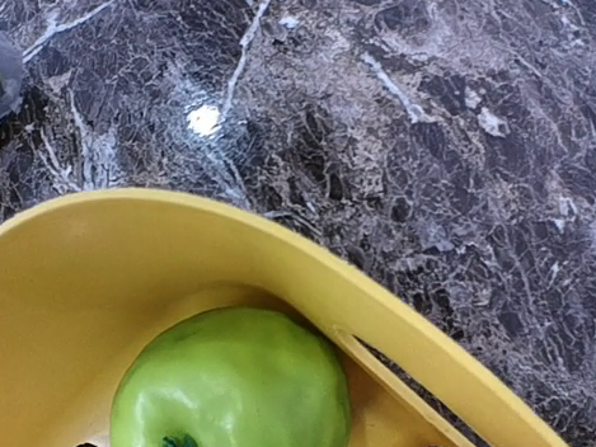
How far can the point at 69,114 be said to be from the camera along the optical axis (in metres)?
0.198

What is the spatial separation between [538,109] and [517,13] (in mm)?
59

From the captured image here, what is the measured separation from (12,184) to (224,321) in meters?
0.154

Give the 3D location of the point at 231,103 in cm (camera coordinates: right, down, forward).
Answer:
(-3.0, -5.6, 19.5)

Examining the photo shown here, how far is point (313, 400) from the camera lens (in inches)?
4.31

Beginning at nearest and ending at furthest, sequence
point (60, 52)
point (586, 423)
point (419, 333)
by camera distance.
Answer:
point (419, 333)
point (586, 423)
point (60, 52)

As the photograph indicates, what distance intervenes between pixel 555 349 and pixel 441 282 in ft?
0.217

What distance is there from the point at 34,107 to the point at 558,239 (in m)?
0.273

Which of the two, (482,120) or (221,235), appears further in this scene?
(482,120)

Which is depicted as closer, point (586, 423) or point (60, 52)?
point (586, 423)

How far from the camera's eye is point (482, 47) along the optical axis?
0.648 feet

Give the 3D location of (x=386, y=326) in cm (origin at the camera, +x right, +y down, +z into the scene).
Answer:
(1.5, 1.7, 7.0)

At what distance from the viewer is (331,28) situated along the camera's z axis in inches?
7.91

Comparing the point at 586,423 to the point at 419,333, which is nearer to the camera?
the point at 419,333

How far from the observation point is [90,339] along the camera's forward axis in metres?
0.131

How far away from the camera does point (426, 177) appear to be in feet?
0.611

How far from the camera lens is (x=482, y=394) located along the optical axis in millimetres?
63

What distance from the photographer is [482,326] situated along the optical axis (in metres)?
0.174

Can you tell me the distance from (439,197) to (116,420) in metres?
0.153

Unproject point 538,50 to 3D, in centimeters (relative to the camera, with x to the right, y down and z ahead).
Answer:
(12.9, -9.3, 19.7)

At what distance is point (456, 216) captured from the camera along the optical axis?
0.183 meters

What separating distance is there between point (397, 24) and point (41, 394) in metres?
0.225

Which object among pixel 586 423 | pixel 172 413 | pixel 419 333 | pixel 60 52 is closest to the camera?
pixel 419 333
